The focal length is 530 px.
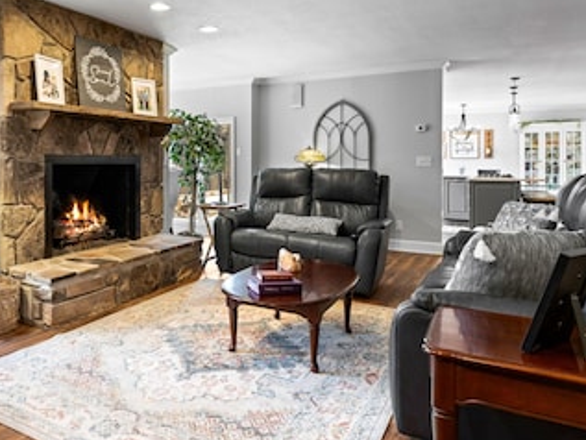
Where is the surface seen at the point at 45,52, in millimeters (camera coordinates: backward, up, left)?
(-3864, 1345, 1980)

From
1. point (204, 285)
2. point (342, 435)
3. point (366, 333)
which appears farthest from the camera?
point (204, 285)

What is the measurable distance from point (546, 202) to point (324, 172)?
16.8 feet

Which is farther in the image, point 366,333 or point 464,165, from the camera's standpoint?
point 464,165

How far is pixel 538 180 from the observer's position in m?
12.8

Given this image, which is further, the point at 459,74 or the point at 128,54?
the point at 459,74

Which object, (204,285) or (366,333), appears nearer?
(366,333)

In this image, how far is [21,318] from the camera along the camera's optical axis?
10.9 ft

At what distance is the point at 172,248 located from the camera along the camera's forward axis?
4.62 meters

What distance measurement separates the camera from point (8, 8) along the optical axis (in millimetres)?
3492

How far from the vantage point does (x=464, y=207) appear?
10.7 m

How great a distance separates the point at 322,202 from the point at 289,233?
2.60 feet

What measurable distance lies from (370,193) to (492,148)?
846 centimetres

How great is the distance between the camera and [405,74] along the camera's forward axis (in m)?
7.12

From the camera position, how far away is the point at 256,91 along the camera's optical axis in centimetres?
765

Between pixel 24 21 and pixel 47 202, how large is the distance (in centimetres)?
142

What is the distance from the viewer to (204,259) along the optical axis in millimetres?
5981

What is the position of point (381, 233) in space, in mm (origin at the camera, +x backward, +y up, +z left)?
(-4454, -103, -651)

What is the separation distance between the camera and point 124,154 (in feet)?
15.8

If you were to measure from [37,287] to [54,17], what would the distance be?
222 cm

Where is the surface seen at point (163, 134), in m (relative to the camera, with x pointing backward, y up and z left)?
(-5.20, 0.88, 1.33)

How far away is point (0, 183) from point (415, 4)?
139 inches

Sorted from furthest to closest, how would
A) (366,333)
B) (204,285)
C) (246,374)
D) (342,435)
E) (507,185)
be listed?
(507,185)
(204,285)
(366,333)
(246,374)
(342,435)
